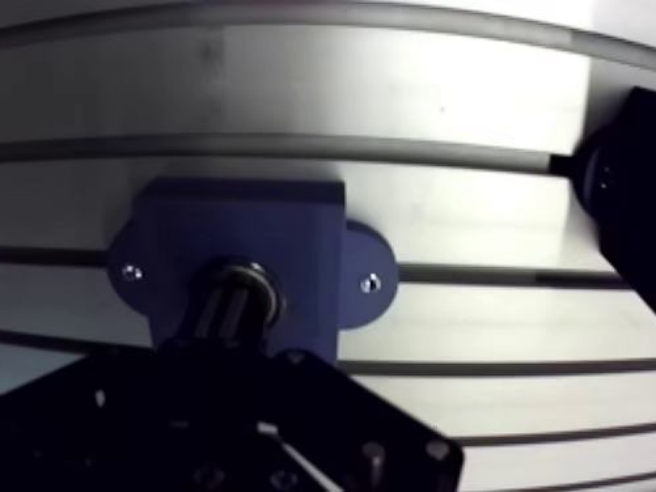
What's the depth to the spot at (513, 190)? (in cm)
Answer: 18.6
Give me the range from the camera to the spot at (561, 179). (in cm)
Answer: 18.3
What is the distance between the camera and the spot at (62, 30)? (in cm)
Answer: 16.7
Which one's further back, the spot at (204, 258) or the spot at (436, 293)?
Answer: spot at (436, 293)
